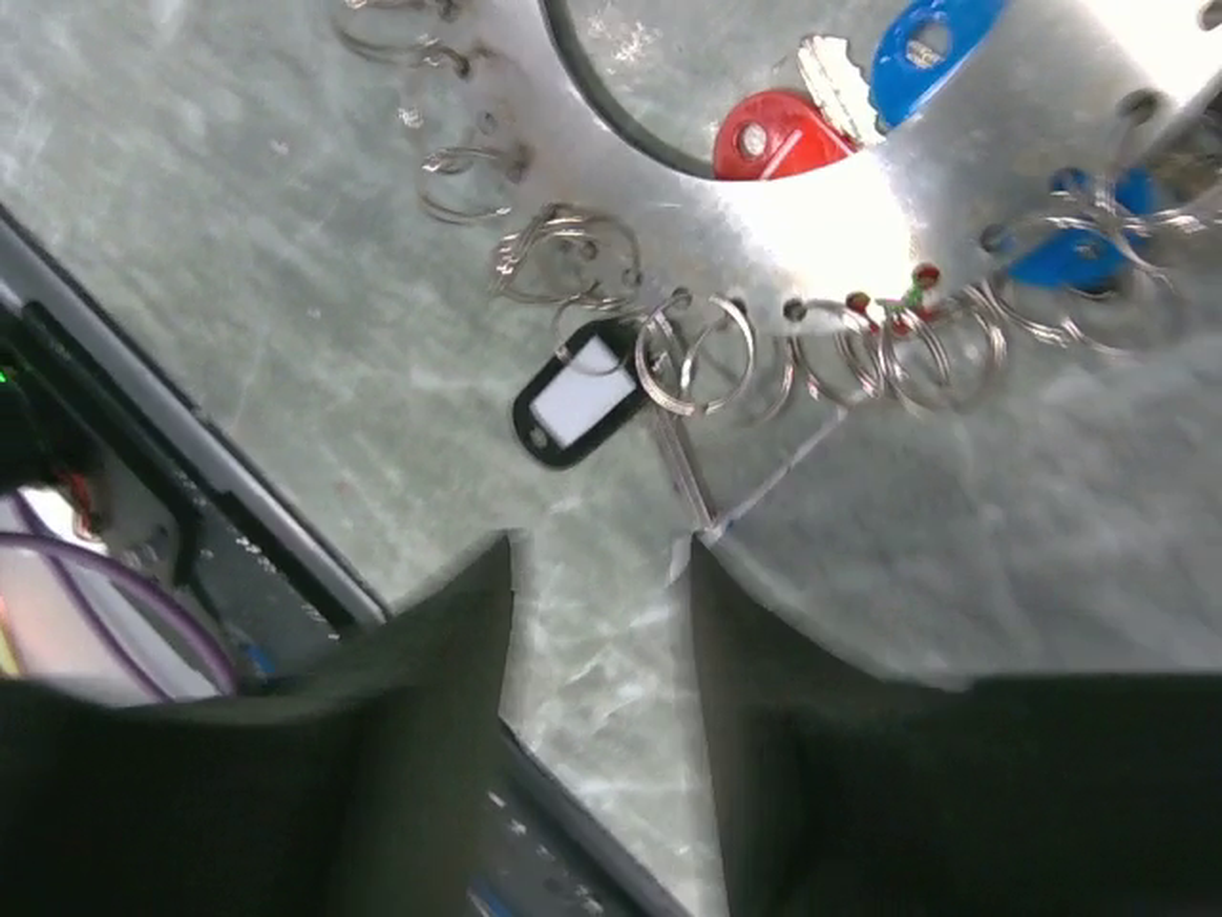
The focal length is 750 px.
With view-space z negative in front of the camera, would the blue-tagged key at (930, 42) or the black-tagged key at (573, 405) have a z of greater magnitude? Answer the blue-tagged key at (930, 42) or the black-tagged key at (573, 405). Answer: The black-tagged key
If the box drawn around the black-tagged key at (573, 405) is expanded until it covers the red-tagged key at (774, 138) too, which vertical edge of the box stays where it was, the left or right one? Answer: Left
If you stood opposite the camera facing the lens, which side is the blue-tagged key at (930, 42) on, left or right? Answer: Left
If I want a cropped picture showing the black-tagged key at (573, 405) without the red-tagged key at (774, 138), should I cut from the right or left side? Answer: Right
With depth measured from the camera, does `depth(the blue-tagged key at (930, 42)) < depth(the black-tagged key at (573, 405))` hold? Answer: Yes
